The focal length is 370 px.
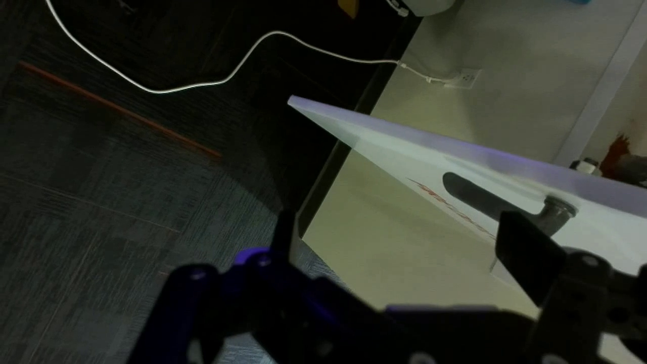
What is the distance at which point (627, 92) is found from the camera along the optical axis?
84.5 cm

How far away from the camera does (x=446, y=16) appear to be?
1.368 m

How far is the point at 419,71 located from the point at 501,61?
329 mm

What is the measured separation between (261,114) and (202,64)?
26.0cm

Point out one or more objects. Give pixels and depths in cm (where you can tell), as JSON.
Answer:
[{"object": "outlet", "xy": [467, 78], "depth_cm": 117.3}, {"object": "white cable", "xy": [222, 81]}, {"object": "dark lever handle", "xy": [484, 200]}, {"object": "door", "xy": [404, 152]}]

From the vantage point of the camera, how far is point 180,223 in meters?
1.379

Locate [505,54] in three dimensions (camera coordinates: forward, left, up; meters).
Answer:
(1.094, -0.528, 0.380)

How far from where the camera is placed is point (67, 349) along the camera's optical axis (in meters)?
1.341

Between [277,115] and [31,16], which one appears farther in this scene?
[277,115]

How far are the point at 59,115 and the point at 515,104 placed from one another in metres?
1.316

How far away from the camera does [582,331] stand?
0.258ft

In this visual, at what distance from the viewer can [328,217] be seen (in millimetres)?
1509

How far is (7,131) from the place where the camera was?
1066mm

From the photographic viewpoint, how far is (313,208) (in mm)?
1578

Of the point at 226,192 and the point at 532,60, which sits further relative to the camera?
the point at 226,192

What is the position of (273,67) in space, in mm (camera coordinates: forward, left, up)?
(1350, 193, 423)

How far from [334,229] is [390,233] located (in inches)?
11.44

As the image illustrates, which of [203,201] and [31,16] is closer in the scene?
[31,16]
